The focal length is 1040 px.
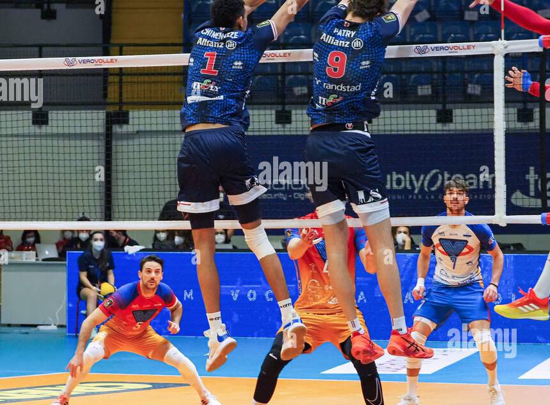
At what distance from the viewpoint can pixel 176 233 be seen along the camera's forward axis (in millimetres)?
19143

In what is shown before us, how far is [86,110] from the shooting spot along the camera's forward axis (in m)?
19.0

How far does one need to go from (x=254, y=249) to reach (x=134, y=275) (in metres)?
9.80

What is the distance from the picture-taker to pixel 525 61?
1821 centimetres

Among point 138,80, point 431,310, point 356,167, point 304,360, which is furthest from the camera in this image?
point 138,80

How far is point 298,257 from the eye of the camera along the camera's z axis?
33.2 ft

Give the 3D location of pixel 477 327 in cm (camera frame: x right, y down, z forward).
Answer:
(223, 137, 1134)

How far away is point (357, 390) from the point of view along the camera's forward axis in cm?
1328

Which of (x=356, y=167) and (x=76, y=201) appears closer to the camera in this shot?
(x=356, y=167)

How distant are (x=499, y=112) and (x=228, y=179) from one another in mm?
2270

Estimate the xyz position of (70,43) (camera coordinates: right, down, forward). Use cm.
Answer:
(-435, -338, 2210)

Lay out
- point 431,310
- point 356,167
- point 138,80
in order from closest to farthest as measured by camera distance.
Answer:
point 356,167
point 431,310
point 138,80

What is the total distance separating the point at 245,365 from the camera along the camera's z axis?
1551cm

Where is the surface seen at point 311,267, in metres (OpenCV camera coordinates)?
(0.36, 0.64, 10.17)

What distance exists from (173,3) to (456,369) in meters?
11.3

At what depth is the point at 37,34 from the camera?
72.9 feet

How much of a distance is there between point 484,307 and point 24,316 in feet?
33.8

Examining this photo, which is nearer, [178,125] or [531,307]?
[531,307]

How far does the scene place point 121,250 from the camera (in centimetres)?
1900

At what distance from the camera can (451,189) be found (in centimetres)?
1087

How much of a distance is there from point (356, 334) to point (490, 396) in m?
3.84

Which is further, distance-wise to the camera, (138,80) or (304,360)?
(138,80)

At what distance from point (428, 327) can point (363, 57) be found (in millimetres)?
4571
